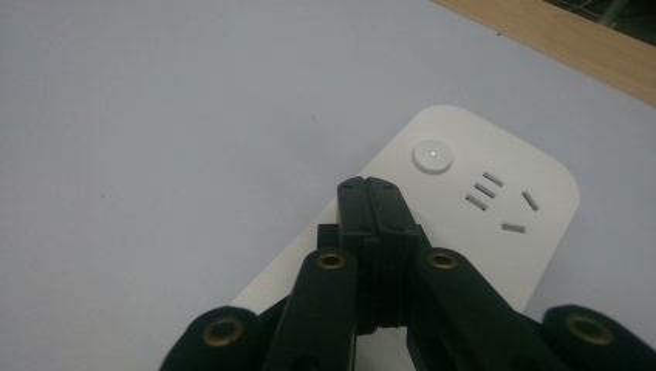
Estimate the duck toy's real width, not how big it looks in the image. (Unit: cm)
Not in this picture.
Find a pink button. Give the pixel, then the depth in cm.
Not in view.
